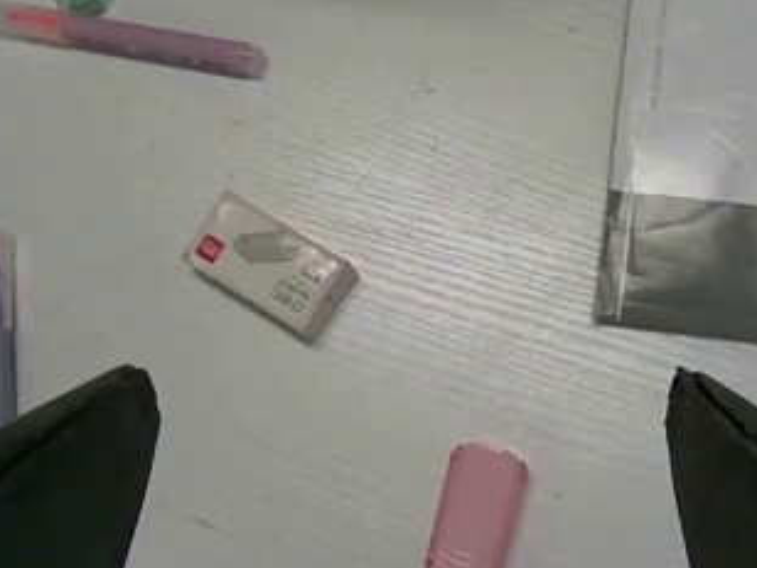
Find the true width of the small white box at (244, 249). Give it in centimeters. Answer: 2.9cm.
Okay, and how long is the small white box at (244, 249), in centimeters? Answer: 5.6cm.
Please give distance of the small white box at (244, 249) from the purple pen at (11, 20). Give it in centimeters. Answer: 14.5cm.
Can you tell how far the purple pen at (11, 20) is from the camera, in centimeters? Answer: 38.3cm.
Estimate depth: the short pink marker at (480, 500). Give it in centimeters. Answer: 32.3cm.
